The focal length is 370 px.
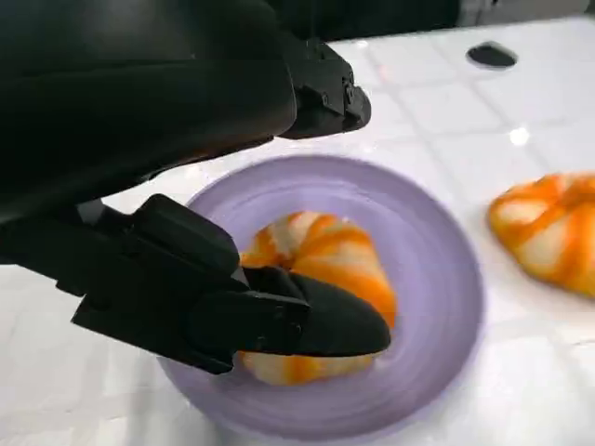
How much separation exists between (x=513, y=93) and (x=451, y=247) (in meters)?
0.252

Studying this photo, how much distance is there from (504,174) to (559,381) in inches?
6.77

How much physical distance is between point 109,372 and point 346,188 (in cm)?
19.6

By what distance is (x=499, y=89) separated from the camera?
0.394 metres

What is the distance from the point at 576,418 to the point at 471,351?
6.4 centimetres

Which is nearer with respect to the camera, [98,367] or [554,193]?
[98,367]

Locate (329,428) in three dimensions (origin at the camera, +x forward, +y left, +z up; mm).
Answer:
(175, -13, -99)

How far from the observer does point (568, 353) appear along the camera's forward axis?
20.9 centimetres

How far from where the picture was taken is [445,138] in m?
0.340

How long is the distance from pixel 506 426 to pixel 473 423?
0.016 m

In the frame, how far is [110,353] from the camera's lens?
0.213 metres

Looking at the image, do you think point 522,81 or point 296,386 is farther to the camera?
point 522,81

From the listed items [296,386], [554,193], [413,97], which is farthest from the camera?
[413,97]

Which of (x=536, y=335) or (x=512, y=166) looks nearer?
(x=536, y=335)

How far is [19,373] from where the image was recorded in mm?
206

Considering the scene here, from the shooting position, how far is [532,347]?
21.2 centimetres

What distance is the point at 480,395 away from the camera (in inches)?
7.68

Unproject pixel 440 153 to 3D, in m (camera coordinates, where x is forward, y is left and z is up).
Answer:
(0.326, -0.123, 0.063)

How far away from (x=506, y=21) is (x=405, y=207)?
605 millimetres

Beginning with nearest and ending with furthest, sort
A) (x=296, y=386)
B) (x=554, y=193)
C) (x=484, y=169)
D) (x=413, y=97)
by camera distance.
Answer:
(x=296, y=386), (x=554, y=193), (x=484, y=169), (x=413, y=97)

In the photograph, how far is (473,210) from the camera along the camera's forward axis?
0.282m

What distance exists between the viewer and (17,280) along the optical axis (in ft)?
0.809

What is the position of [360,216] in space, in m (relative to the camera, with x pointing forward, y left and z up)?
(0.269, -0.042, 0.005)
